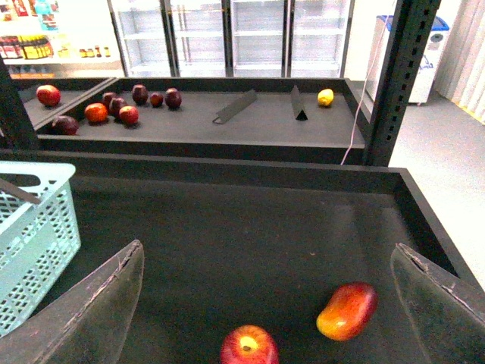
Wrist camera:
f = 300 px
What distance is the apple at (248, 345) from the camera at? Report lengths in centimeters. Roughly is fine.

41 cm

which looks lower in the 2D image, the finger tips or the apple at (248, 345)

The apple at (248, 345)

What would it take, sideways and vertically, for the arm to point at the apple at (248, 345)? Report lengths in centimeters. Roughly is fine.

Left by 0 cm and down by 33 cm

